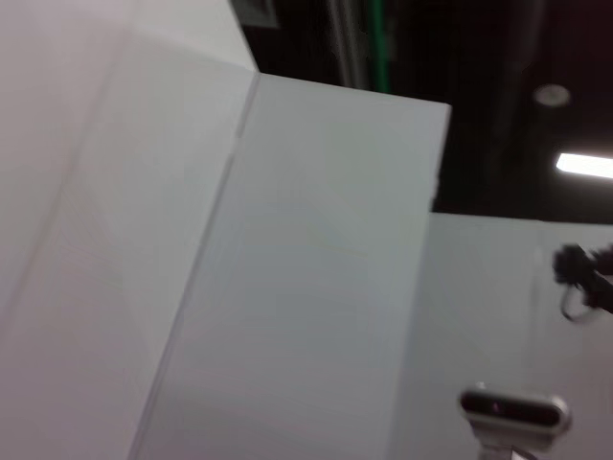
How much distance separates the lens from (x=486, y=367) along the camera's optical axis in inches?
57.12

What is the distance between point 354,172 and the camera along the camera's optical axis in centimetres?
107.6

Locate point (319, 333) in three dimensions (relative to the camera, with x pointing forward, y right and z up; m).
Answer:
(0.974, 0.032, -0.170)

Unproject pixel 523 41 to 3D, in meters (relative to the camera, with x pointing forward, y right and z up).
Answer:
(3.392, 1.285, 1.099)

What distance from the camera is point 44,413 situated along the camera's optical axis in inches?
26.69

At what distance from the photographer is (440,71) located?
3.706 metres

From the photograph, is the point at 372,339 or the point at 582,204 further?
the point at 582,204

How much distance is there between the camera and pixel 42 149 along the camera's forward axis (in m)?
0.607

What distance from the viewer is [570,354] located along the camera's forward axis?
1434 millimetres

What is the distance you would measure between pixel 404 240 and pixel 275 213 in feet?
0.770

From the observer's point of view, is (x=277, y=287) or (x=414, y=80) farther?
(x=414, y=80)

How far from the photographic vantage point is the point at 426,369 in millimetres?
1475

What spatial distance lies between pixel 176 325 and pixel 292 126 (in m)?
0.426

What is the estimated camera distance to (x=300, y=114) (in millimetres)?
1114

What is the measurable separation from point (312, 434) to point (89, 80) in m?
0.609

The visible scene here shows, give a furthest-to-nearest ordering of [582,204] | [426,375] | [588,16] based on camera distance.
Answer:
[582,204], [588,16], [426,375]

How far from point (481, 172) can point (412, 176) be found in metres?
3.598

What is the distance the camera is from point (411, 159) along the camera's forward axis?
1089 mm

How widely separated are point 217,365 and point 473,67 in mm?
3207

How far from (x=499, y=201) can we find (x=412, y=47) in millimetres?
1433

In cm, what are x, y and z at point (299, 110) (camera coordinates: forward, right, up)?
(111.8, -0.2, 23.3)

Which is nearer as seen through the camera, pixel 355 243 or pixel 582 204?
pixel 355 243

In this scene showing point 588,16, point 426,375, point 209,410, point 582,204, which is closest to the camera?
point 209,410
